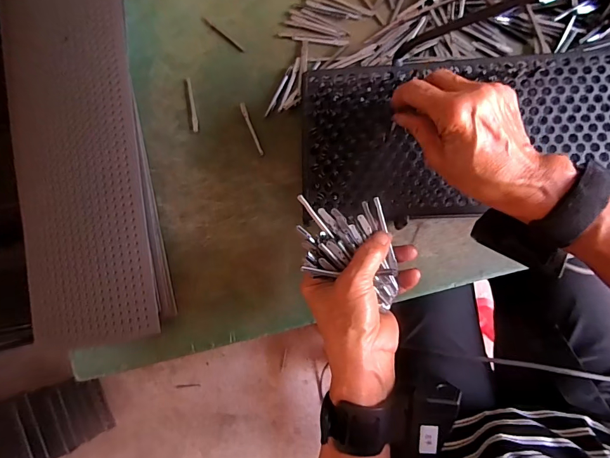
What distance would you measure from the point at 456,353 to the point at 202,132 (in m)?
0.39

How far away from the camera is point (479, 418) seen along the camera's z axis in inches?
14.91

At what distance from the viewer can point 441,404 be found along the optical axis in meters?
0.27

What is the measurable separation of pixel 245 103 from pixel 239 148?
0.05 m

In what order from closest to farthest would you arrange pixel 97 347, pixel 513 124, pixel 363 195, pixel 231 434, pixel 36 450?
pixel 513 124
pixel 363 195
pixel 97 347
pixel 36 450
pixel 231 434

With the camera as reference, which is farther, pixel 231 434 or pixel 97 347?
pixel 231 434

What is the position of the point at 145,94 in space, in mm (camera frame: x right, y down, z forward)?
(-194, -164, 471)

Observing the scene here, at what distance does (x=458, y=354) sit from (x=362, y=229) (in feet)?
0.72

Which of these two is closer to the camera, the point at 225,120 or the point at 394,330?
the point at 394,330

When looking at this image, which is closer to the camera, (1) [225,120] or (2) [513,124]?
(2) [513,124]

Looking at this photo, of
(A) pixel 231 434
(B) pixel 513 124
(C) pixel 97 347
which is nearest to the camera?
(B) pixel 513 124

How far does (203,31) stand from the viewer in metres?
0.47

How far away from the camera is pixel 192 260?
0.44 m

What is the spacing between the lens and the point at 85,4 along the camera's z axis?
1.450 feet

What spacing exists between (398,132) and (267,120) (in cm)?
16.3

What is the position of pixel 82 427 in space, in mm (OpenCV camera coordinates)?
(-511, 456, 890)

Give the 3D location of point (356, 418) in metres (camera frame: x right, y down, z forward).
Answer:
(0.036, 0.132, 0.268)

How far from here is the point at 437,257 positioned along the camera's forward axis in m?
0.41

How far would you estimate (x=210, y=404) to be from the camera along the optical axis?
1000 mm

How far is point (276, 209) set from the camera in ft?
1.41

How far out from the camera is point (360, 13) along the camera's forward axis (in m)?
0.45

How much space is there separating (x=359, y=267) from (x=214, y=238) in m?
0.21

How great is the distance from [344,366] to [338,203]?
14.4 cm
